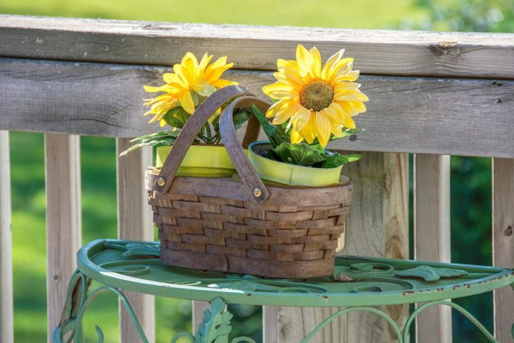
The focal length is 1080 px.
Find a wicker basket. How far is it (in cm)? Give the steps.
Location: (242, 208)
Opposite edges: (150, 168), (332, 254)
Apparent size = √((332 - 150)² + (254 - 168)²) = 201 px
True size ≈ 20.7 cm
Depth = focal length × true size / apparent size = 1080 × 20.7 / 201 = 111.2 cm
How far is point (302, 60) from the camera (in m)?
1.08
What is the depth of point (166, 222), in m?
1.15
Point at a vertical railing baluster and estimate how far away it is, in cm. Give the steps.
Location: (503, 241)
Opposite edges: (502, 158), (503, 340)
Apparent size = √((503 - 502)² + (340 - 158)²) = 182 px
True size ≈ 22.3 cm
Depth = focal length × true size / apparent size = 1080 × 22.3 / 182 = 132.3 cm
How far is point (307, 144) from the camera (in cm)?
110.0
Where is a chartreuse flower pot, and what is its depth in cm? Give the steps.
Location: (291, 170)
Opposite edges: (248, 157), (347, 181)
Apparent size = √((347 - 248)² + (181 - 157)²) = 102 px
True size ≈ 10.3 cm
Depth = focal length × true size / apparent size = 1080 × 10.3 / 102 = 109.1 cm
